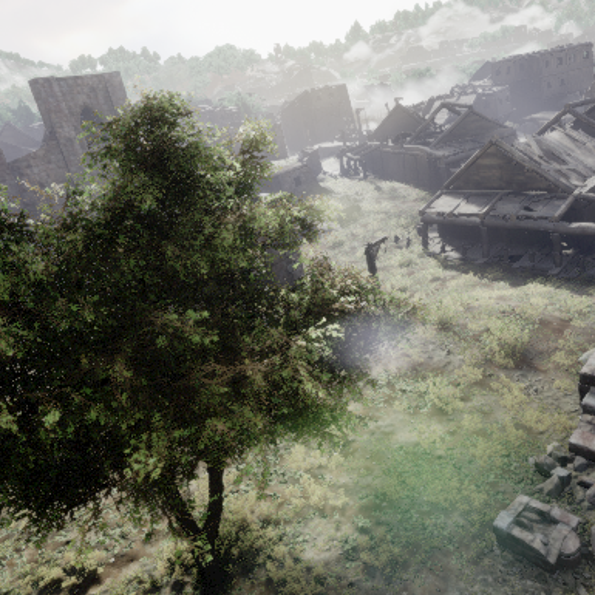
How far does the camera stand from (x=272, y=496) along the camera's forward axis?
44.6 ft

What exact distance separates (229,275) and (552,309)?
15.9m

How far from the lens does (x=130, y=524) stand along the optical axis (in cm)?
1355

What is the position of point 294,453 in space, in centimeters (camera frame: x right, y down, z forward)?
(1, 445, 1475)

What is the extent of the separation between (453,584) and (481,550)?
42.0 inches

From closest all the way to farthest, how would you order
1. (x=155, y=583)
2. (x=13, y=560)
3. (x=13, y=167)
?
(x=155, y=583) → (x=13, y=560) → (x=13, y=167)

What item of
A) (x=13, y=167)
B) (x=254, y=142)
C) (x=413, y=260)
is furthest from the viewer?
(x=13, y=167)

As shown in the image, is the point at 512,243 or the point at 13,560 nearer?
the point at 13,560

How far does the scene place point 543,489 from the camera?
12.1 m

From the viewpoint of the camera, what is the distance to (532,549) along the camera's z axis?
10.1 metres

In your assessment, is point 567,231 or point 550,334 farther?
point 567,231

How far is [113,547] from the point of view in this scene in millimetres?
12924

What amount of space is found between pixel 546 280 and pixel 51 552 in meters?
22.9

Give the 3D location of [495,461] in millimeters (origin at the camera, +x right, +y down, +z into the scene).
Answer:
(5448, 4439, 13245)

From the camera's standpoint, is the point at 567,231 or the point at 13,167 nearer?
the point at 567,231

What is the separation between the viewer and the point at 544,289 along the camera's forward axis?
21.7m

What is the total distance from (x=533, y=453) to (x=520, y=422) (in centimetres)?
139

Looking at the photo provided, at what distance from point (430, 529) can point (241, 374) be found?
7743mm

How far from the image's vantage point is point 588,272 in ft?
75.5

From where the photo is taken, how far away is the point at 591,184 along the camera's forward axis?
2474 centimetres

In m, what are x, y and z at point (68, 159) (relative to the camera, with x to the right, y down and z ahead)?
(-15.83, -9.86, 36.63)

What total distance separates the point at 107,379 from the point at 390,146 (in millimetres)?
44673

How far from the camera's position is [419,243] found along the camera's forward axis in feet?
107
